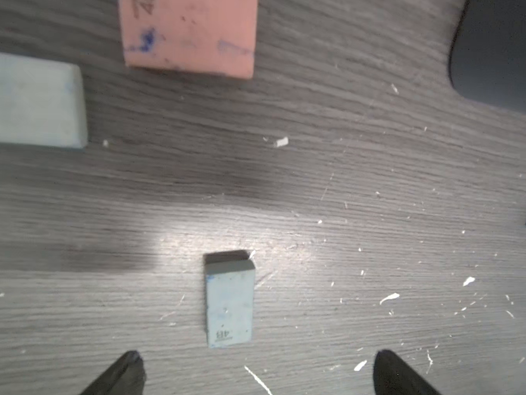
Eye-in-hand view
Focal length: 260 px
A curtain is raised over the photo from its bottom edge. Which of the pink eraser at (193,33) or the pale grey rectangular rubber eraser at (230,276) gets covered first?
the pale grey rectangular rubber eraser

If this were one lens of a stereo pair, which would show the smaller disparity between left and right images: the pink eraser at (193,33) or the pale grey rectangular rubber eraser at (230,276)?
the pale grey rectangular rubber eraser

If the camera may only move in a straight line, which of the pink eraser at (193,33) or the pale grey rectangular rubber eraser at (230,276) is the shorter trip to bump?
the pink eraser

If you pan a magnifier downward starting at the photo's top edge, which of the pale grey rectangular rubber eraser at (230,276) or the pink eraser at (193,33) does it pass over first?
the pink eraser

